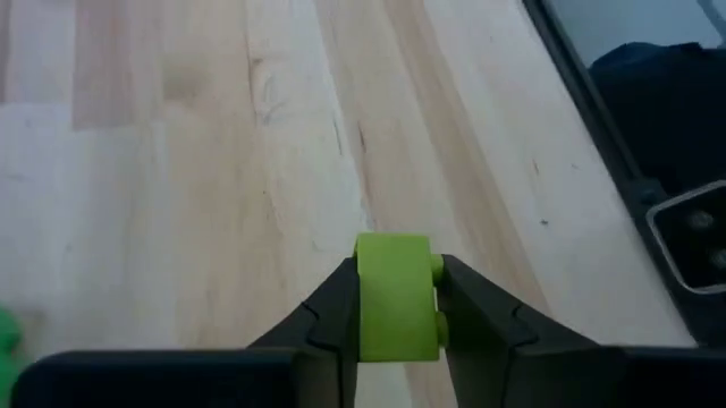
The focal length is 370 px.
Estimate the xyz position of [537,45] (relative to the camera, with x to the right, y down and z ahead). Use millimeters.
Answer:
(110, -104, 235)

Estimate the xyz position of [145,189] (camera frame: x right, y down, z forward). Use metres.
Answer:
(-0.104, -0.009, 0.173)

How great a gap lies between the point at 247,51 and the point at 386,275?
0.172 m

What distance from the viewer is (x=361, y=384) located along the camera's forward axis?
15.3 centimetres

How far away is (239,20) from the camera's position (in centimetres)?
21.6

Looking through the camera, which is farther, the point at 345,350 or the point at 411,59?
the point at 411,59

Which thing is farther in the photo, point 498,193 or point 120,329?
point 498,193

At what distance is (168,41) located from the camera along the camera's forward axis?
0.673ft

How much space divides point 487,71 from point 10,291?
260 millimetres

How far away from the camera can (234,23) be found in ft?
0.706

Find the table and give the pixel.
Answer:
(170, 169)

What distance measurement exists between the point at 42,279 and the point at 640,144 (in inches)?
12.25

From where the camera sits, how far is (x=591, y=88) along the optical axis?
8.83 inches

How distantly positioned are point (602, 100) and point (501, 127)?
7.2 centimetres

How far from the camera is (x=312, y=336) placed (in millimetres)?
62

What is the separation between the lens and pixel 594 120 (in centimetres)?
21.6

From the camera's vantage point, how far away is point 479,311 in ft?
0.233

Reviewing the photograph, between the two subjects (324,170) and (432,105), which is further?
(432,105)
